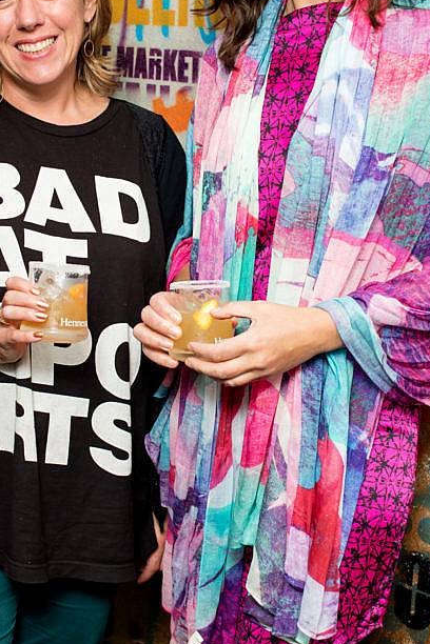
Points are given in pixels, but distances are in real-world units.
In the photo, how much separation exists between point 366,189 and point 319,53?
0.82 ft

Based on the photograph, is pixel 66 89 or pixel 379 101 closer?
pixel 379 101

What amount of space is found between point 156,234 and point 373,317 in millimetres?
494

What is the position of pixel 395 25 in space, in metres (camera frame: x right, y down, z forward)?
(0.27, -0.44, 1.65)

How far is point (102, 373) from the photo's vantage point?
1927 mm

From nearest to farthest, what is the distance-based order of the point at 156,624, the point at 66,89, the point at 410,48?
the point at 410,48
the point at 66,89
the point at 156,624

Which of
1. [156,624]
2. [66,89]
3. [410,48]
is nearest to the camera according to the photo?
[410,48]

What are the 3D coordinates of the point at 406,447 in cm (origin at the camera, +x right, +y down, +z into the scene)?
(30, 20, 176)

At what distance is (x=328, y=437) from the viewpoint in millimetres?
1696

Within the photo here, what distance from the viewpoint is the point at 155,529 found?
2.10m

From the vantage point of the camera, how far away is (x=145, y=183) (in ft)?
6.49

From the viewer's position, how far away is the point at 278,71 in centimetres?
179

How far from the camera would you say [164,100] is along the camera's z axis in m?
2.35

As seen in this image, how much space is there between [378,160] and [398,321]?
0.24 meters

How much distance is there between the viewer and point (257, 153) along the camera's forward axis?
5.78 ft

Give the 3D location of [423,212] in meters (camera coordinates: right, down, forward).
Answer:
(0.31, -0.16, 1.65)

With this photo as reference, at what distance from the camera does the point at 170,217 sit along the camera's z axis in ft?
6.67

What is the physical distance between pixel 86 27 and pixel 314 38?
507mm

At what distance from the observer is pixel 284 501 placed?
1.74 metres

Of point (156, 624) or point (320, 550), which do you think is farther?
point (156, 624)

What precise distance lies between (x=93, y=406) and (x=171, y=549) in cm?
29

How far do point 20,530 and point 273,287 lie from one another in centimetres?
60

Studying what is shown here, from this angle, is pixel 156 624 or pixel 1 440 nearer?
pixel 1 440
